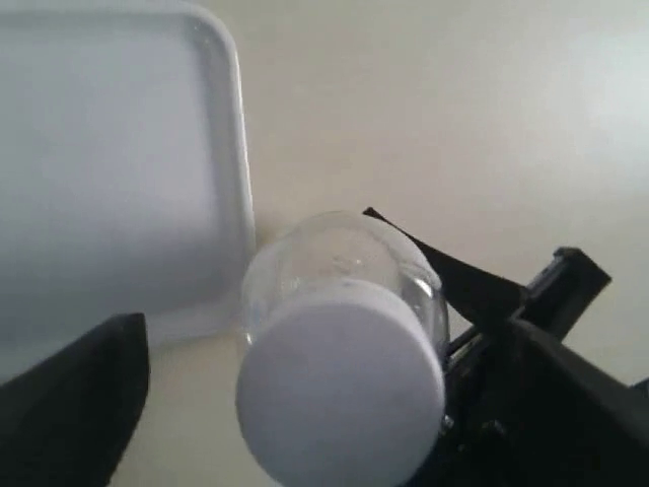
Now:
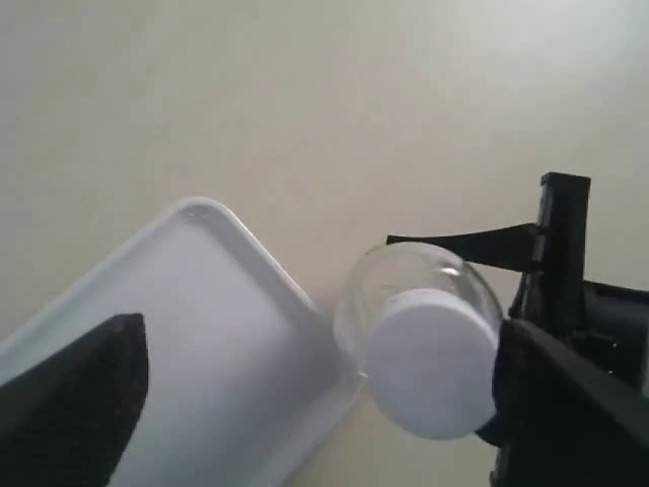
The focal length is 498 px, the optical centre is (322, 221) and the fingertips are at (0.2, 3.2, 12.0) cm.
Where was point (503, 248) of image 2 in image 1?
[482, 294]
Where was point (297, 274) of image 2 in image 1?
[256, 183]
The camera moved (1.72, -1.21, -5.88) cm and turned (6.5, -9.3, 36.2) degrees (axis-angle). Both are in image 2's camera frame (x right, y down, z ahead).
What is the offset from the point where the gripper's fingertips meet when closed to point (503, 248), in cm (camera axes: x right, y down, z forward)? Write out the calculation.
Same point in image 1: (482, 294)
Lens distortion: small
With the camera's turn undone = (482, 294) rotated by (-6.5, 9.3, -36.2) degrees = (606, 211)
Disparity in x = 606 - 503 = 103 px
Pixels from centre = 606 - 322 = 284 px
Depth = (focal length · move right - pixels from centre · move ahead) / disparity = (498 · 1.72 - 284 · (-5.88)) / 103 = (856.56 - (-1669.92)) / 103 = 2526.48 / 103 = 24.5 cm
Right of the camera = (x - centre x) · depth / focal length = (503 - 322) · 24.5 / 498 = 8.9 cm
Down from the camera = (y - centre y) · depth / focal length = (248 - 221) · 24.5 / 498 = 1.3 cm
From the fingertips = (right, down, depth) - fingertips = (8.9, 1.3, 24.5) - (0.2, 3.2, 12.0) = (8.7, -1.9, 12.5) cm
Between the fingers? no
